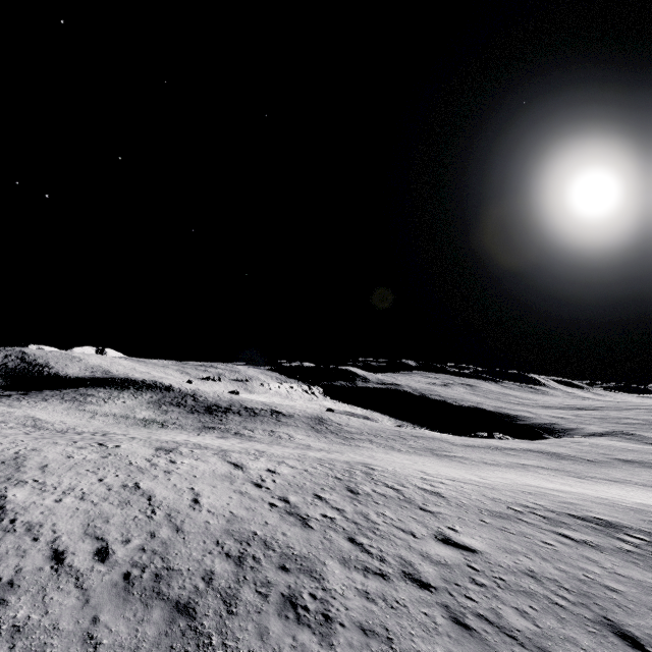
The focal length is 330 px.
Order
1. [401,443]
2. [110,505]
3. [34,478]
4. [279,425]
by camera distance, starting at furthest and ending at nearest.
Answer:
1. [279,425]
2. [401,443]
3. [34,478]
4. [110,505]

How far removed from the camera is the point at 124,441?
23.9m

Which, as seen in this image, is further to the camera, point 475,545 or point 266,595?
point 475,545

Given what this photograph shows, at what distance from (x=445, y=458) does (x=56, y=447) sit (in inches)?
1459

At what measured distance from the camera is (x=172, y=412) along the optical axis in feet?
201

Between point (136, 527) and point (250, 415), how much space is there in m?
53.0

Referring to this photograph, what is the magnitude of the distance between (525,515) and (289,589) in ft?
40.9

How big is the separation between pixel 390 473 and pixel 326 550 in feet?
41.0

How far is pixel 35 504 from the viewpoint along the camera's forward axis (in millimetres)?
10992

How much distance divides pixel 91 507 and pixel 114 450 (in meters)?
9.09

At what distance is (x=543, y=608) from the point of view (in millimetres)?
8648

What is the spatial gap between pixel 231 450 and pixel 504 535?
1753 cm

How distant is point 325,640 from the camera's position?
700 centimetres

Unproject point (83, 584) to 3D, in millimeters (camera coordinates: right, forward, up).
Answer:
(-5829, 7820, -6195)

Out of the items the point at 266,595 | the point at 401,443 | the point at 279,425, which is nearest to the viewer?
the point at 266,595

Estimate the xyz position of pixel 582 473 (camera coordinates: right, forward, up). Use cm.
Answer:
(2937, 3738, -1688)

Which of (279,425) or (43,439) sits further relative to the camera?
(279,425)

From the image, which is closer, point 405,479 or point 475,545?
point 475,545

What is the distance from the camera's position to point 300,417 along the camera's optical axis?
6419cm

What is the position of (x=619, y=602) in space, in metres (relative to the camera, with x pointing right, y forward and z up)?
(8.30, 9.20, -7.81)

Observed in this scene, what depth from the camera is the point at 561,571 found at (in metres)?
10.5

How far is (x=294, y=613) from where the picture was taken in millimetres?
7633

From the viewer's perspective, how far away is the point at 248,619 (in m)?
7.32
